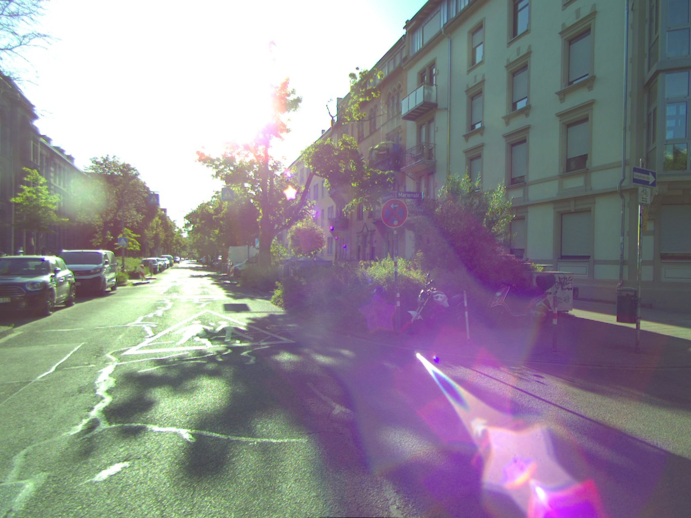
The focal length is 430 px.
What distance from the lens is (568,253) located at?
657 inches

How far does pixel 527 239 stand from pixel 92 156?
1326 inches

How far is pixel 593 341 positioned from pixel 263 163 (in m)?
20.7

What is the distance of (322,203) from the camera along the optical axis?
48.3 meters

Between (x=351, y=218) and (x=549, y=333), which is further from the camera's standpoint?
(x=351, y=218)

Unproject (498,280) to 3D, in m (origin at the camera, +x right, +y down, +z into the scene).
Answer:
(3.60, 0.49, 9.88)

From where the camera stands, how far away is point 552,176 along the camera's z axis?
17274mm

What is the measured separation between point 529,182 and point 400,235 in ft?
40.1

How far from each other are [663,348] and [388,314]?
5.26 meters

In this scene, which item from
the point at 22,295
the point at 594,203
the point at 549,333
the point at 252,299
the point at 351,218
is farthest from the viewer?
the point at 351,218

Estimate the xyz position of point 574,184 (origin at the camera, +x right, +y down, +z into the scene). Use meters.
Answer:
(8.83, -2.77, 16.15)

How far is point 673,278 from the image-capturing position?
13.7 m

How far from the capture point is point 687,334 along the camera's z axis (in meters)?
8.62

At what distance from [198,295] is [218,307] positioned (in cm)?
374

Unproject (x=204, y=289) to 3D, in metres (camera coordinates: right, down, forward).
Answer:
(-5.77, 1.19, 17.60)

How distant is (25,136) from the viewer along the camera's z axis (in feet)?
153

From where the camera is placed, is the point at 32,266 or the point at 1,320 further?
the point at 32,266

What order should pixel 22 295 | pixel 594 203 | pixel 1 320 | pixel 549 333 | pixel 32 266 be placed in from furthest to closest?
pixel 594 203, pixel 32 266, pixel 22 295, pixel 1 320, pixel 549 333

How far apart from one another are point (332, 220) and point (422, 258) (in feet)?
99.2

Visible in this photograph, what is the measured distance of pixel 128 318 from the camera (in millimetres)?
9812

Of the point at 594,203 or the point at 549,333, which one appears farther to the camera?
the point at 594,203

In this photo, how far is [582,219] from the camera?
52.7 ft

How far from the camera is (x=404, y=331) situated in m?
8.80
